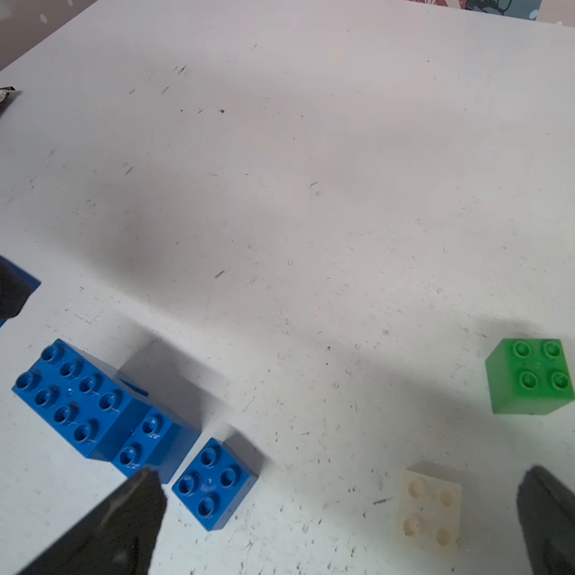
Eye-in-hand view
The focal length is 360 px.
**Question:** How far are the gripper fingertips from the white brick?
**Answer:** 11.8 cm

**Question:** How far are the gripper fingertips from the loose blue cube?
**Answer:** 13.7 cm

